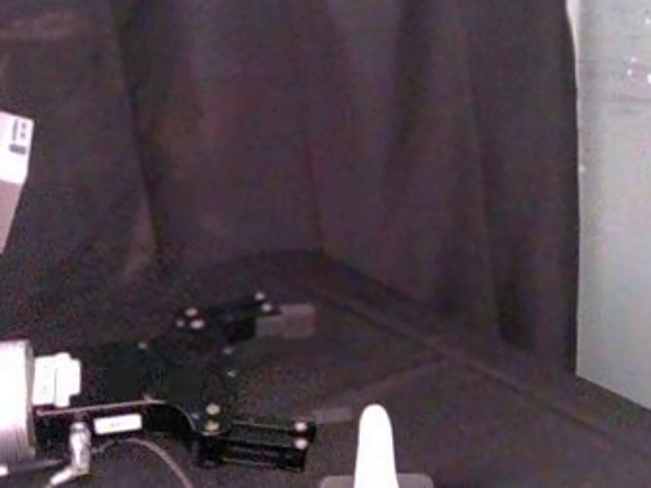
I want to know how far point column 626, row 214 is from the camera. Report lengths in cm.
Approximately 88.2 centimetres.

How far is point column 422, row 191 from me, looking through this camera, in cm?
92.4 centimetres.

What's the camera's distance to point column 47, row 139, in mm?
The camera is 779 millimetres from point column 47, row 139.

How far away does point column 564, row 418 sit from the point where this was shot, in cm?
Close to 53.7 centimetres.

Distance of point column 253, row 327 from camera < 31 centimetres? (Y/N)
N

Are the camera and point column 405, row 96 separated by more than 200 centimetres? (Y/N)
N

